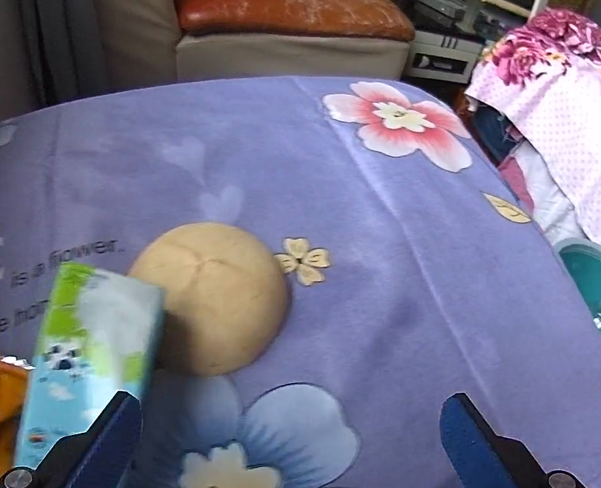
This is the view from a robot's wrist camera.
(1) Which of the spot at pixel [117, 132] and the light-blue carton @ [86, 383] is at the front, depth-wise?
Solution: The light-blue carton @ [86, 383].
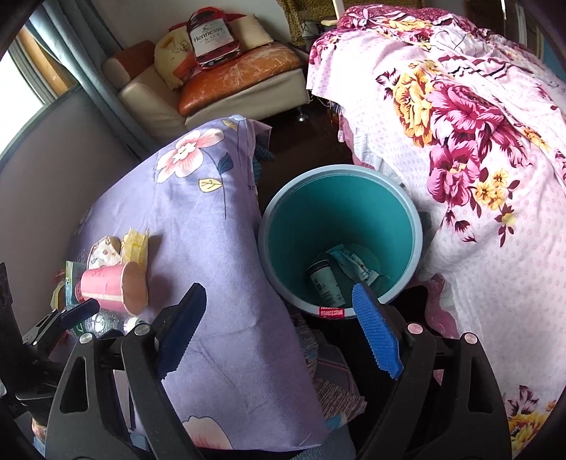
(2) Which of the crumpled printed wrapper @ [354, 264] and the teal waste bin @ [417, 234] is at the front, depth-wise?
Solution: The teal waste bin.
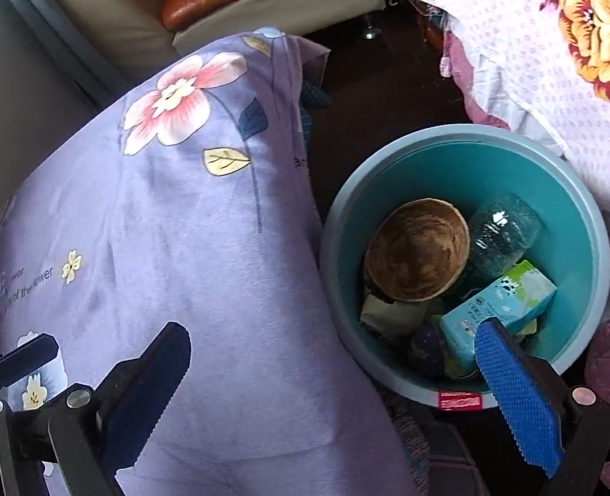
(3) Which of the brown paper bowl @ [418, 249] and the spot at pixel [285, 4] is at the front, depth-wise?
Solution: The brown paper bowl @ [418, 249].
